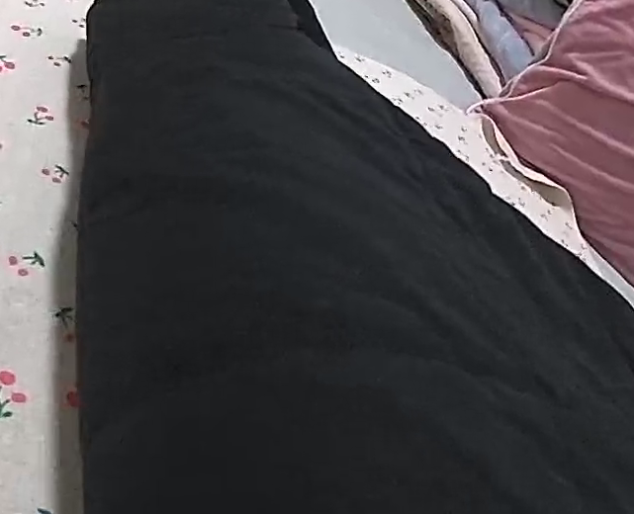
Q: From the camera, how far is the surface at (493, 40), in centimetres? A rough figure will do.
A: 93 centimetres
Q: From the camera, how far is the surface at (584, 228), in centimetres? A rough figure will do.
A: 76 centimetres
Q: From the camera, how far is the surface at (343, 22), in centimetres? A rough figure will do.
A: 77 centimetres
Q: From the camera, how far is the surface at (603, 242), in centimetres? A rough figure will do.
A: 75 centimetres
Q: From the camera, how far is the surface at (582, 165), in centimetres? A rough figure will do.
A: 73 centimetres
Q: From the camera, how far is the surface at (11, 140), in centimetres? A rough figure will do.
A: 23 centimetres
